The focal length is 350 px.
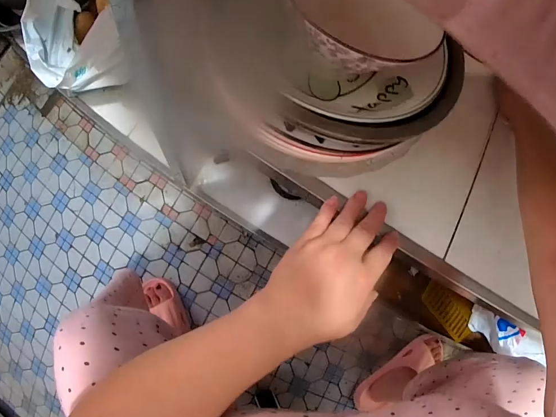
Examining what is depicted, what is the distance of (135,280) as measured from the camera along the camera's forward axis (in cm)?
48.7

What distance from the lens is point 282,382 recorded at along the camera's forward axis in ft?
2.312

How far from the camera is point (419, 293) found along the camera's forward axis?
1.726 ft

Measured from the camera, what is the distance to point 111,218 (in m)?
0.725

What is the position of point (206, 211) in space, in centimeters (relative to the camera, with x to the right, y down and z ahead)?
(-16.1, 0.6, 76.5)

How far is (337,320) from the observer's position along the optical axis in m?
0.265

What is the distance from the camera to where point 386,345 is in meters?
0.764

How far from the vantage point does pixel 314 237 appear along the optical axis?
30.8 cm

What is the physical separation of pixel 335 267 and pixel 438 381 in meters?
0.349

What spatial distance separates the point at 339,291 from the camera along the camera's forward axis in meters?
0.270

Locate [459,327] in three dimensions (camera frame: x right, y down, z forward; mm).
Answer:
(309, 217, 531)

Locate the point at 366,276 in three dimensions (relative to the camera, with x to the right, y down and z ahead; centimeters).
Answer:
(7.3, 5.8, 28.5)

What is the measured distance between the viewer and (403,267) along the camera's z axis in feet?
1.664
